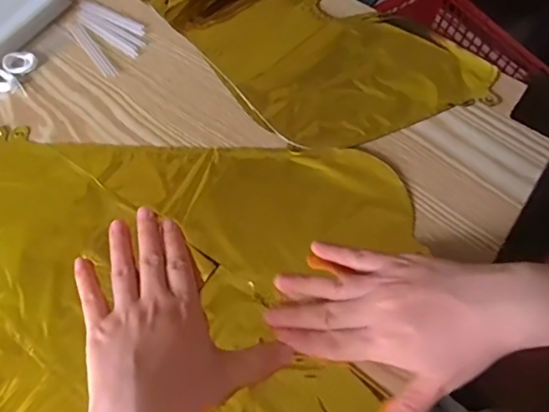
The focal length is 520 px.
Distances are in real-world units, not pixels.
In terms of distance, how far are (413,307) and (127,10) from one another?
1.232 ft

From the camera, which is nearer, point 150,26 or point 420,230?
point 420,230

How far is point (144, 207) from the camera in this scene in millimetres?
398

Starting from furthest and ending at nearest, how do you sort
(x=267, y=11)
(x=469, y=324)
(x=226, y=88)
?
(x=267, y=11)
(x=226, y=88)
(x=469, y=324)

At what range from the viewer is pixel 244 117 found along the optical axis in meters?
0.446

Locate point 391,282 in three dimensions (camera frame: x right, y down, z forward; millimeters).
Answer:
(76, 48, 367)

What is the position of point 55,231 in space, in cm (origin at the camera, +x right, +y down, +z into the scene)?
(-17.0, 1.9, 39.2)

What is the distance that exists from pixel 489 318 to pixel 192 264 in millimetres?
198

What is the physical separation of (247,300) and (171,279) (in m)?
0.057

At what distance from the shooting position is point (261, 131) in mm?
441

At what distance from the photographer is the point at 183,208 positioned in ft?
1.346

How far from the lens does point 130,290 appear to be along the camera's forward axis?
0.364 metres

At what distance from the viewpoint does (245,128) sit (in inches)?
17.40

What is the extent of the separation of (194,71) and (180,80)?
1.6 cm

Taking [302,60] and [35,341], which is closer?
[35,341]

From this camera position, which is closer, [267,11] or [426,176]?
[426,176]

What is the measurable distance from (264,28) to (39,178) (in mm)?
251

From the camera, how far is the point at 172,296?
1.188 feet

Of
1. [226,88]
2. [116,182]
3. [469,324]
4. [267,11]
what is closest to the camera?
[469,324]

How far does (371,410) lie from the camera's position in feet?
1.183

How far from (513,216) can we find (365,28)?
0.678ft

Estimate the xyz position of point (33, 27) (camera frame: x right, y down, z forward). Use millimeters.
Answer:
(-237, -175, 467)

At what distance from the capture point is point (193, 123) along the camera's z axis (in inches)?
17.43
